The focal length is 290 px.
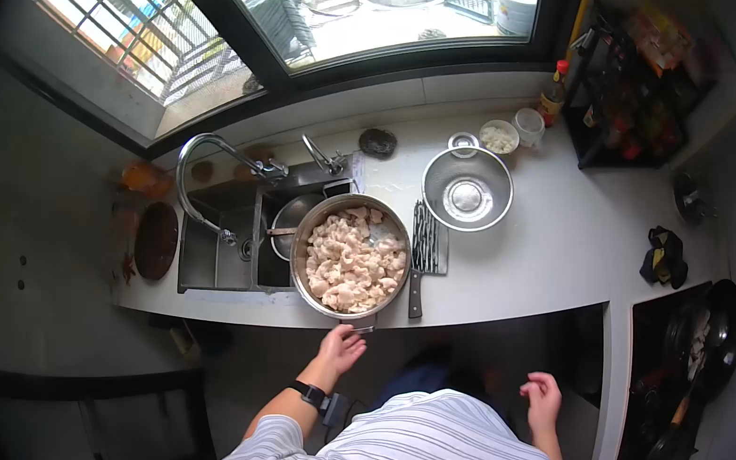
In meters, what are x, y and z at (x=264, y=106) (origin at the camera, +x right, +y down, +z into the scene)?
(-0.294, -0.344, 0.729)

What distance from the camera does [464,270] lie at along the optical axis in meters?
0.677

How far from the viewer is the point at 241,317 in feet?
2.772

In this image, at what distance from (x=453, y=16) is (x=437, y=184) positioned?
0.580 meters

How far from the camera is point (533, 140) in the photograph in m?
0.677

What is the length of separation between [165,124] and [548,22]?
4.467 feet

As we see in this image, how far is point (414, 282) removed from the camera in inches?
27.58

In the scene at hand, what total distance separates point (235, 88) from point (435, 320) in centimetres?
96.7

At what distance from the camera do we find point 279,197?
0.909 m

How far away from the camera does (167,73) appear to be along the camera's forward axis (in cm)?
104.9

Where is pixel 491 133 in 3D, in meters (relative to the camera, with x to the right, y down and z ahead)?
(0.327, -0.260, 0.696)

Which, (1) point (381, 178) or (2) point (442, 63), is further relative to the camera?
(1) point (381, 178)

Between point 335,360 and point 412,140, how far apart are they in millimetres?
620

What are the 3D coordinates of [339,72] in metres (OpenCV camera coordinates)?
(-0.079, -0.404, 0.666)

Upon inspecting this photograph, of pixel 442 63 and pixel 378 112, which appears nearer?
pixel 442 63

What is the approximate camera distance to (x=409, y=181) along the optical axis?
2.575ft

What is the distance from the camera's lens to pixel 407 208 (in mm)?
760

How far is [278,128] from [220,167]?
35.7cm

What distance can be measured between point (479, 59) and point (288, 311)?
871mm

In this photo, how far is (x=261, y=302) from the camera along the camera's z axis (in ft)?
2.658
